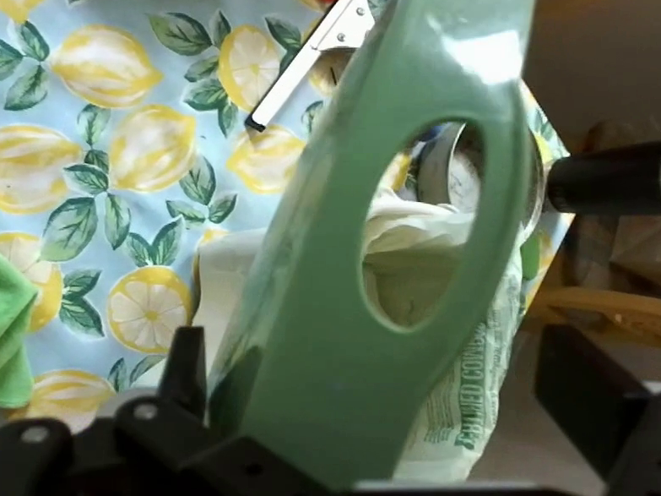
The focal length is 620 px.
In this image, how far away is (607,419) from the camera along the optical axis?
0.448 ft

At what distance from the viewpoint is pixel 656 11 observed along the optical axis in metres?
1.323

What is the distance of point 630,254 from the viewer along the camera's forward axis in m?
1.476

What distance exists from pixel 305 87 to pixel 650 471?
0.549 metres

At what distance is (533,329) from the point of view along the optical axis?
171.1 cm

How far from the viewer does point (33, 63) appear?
444 mm

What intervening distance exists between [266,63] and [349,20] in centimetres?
10.5

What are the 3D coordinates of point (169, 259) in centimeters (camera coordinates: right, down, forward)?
(-13.9, 1.0, 52.0)

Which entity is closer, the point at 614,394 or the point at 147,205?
the point at 614,394

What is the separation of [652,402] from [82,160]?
0.442m

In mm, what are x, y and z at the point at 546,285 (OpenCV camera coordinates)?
(479, 84, 1451)

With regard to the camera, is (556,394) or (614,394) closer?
(614,394)

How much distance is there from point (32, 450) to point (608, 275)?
1.534m

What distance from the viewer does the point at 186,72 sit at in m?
0.526

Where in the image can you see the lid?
[310, 373]

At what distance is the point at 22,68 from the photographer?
44.0 centimetres

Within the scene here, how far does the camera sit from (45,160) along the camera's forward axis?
1.482 ft

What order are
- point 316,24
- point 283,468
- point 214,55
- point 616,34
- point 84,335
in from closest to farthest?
1. point 283,468
2. point 84,335
3. point 214,55
4. point 316,24
5. point 616,34
